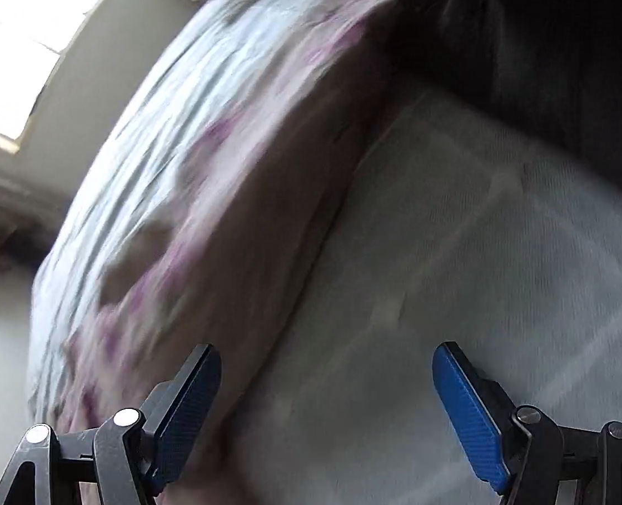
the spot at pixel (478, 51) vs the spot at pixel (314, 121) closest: the spot at pixel (478, 51)
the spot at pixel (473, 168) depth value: 0.130 metres
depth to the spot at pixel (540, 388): 0.085 metres
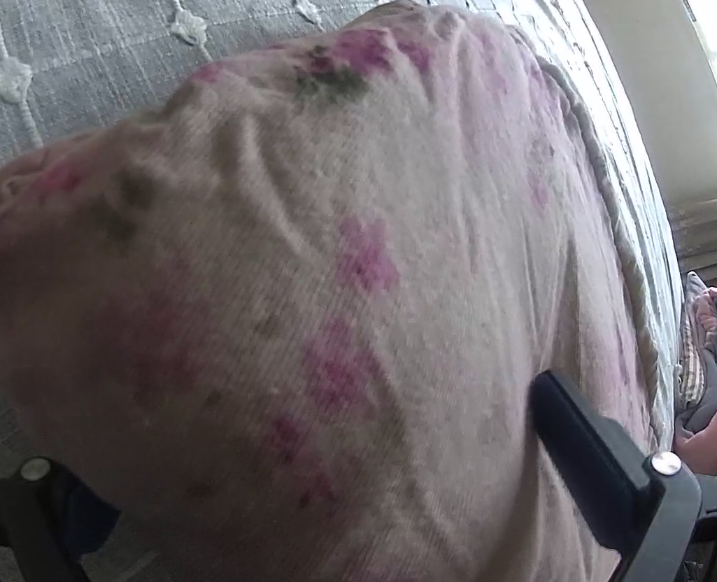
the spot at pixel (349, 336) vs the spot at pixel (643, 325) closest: the spot at pixel (349, 336)
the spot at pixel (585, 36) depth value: 0.794 metres
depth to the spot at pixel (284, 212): 0.073 metres
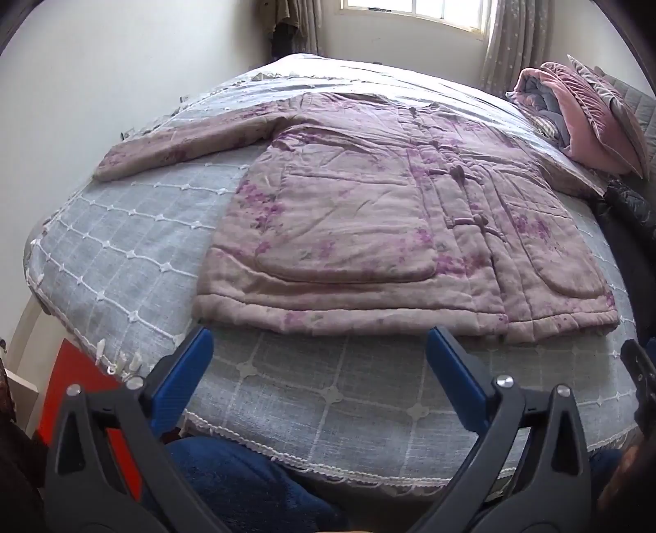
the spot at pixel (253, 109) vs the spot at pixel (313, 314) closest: the spot at pixel (313, 314)
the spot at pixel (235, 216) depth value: 0.271 metres
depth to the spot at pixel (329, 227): 0.249 metres
